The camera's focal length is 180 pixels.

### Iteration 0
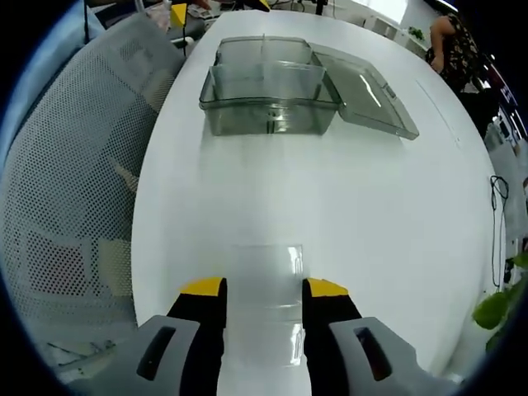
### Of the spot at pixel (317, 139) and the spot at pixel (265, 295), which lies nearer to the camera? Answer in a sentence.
Pretty sure it's the spot at pixel (265, 295).

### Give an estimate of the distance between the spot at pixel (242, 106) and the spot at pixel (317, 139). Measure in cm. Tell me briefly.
approx 8.0 cm

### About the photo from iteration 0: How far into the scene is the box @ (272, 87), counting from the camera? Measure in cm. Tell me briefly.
About 18.1 cm.


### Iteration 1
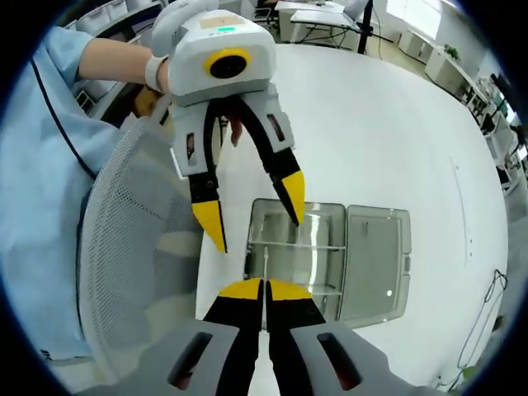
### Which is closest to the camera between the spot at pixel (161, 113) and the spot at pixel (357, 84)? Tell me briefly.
The spot at pixel (357, 84), it seems.

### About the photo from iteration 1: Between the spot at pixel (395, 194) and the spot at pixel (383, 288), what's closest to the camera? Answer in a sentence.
The spot at pixel (383, 288) is closer.

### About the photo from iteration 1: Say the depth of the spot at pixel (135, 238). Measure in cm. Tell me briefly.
Maybe 20.1 cm.

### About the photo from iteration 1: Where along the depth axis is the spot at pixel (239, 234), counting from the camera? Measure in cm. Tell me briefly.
Close to 24.8 cm.

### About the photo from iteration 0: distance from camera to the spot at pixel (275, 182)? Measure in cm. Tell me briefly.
Somewhere near 14.4 cm.

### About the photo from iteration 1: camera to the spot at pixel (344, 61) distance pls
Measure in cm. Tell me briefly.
37.8 cm.

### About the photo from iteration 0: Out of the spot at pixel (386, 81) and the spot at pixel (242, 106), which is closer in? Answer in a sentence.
The closer one is the spot at pixel (242, 106).

